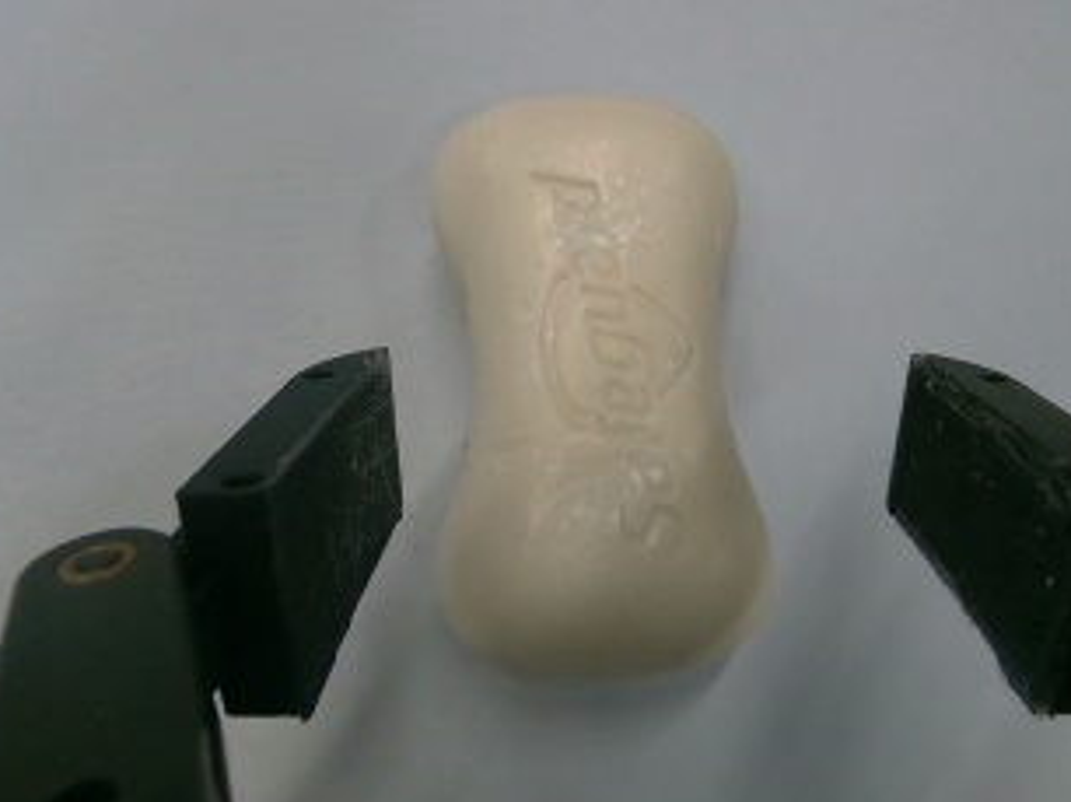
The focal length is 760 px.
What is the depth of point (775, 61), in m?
0.159
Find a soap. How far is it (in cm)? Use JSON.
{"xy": [607, 576], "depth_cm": 10.7}
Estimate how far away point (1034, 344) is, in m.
0.155
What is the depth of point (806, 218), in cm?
15.4
